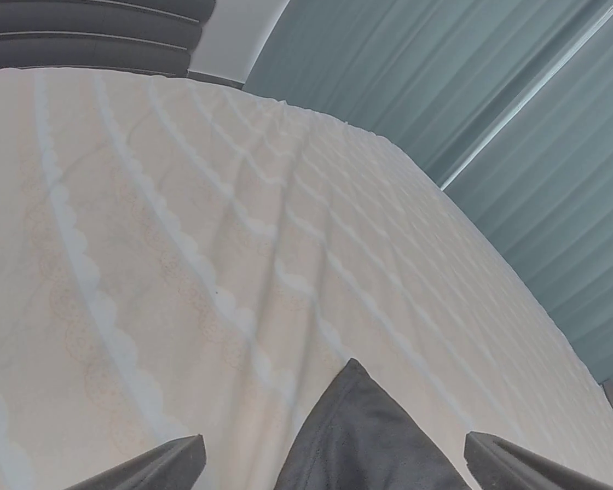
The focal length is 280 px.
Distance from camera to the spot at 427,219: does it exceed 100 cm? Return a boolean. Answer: false
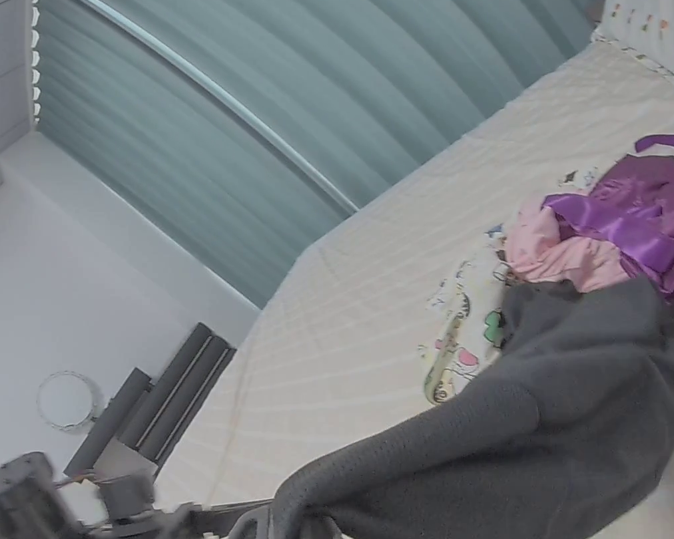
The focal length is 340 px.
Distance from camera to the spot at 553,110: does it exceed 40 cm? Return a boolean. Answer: true
